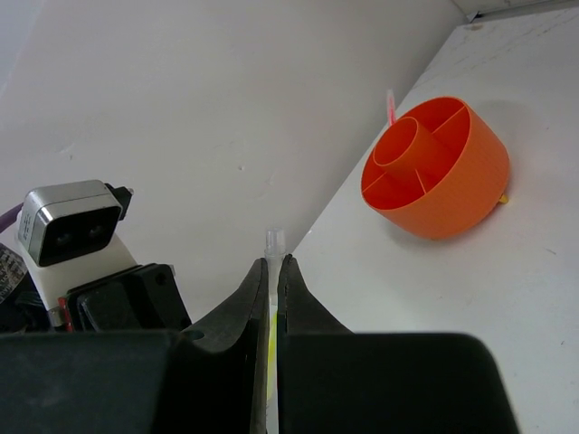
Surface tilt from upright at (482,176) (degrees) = 3
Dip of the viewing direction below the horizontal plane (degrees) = 24
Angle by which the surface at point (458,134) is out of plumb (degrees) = 19
